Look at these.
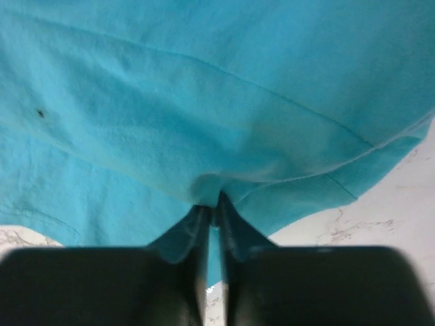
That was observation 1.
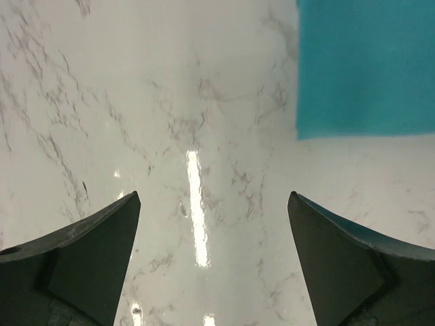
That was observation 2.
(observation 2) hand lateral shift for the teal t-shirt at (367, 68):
right: 12 cm
